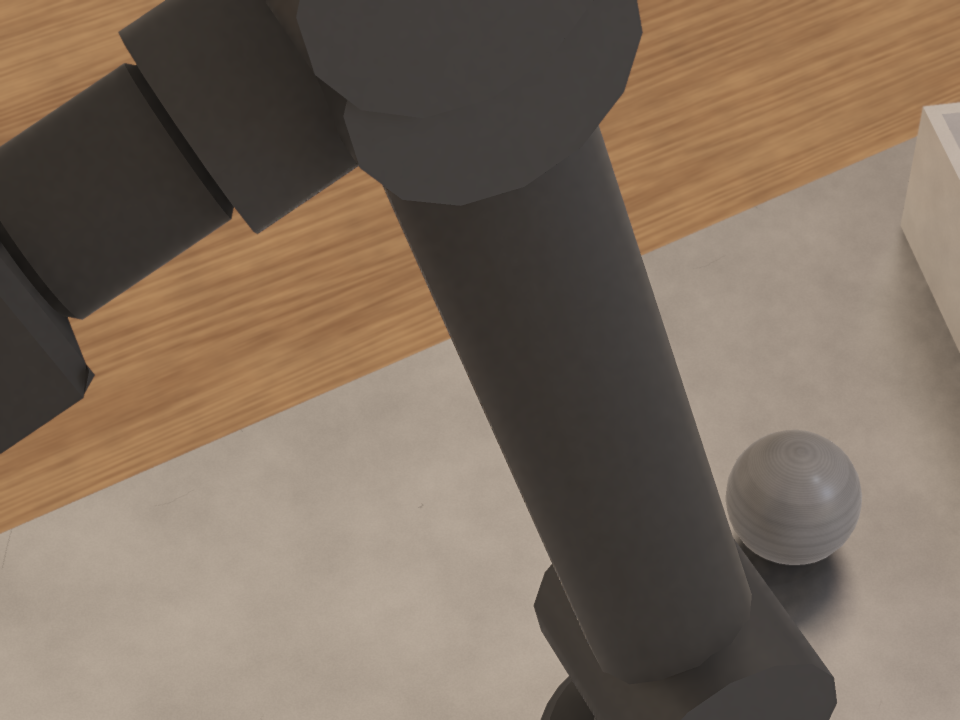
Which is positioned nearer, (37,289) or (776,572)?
(37,289)

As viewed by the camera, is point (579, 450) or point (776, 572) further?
point (776, 572)

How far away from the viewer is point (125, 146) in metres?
0.546

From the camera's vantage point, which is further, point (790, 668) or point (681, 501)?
point (790, 668)

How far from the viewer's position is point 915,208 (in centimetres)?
110.7

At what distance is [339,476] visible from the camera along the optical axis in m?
1.012

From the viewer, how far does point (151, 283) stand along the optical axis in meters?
2.432

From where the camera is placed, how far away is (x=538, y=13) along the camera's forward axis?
533mm

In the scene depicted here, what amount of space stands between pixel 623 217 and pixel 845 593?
376 millimetres

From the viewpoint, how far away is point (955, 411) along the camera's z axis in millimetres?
1044

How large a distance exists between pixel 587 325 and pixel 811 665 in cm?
21.0

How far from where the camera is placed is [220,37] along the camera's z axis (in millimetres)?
542

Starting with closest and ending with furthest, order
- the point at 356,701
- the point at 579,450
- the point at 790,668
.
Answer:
the point at 579,450 → the point at 790,668 → the point at 356,701

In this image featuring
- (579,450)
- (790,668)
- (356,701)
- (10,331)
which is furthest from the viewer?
(356,701)

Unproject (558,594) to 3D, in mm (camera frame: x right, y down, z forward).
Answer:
(28, 85, 828)

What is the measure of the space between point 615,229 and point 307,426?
426 mm

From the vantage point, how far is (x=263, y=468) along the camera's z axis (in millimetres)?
1015

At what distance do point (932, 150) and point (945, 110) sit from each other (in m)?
0.021

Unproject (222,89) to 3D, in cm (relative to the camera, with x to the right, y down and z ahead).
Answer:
(-6.1, -6.4, 53.9)

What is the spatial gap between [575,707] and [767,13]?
1998 millimetres

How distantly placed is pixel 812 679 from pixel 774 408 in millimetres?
262

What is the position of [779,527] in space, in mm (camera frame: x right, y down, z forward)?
(123, 69, 943)

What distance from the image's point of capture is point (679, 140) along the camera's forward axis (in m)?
2.607
